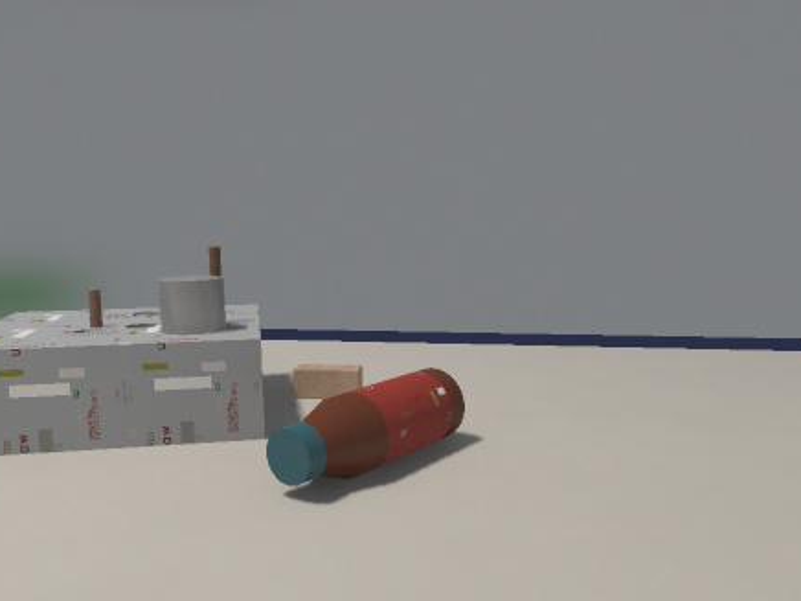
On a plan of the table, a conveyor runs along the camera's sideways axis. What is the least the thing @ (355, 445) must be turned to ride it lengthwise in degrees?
55°
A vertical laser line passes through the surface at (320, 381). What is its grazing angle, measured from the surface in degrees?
0°
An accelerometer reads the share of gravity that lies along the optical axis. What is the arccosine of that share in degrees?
84°
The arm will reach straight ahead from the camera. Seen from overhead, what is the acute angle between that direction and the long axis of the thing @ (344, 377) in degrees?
82°
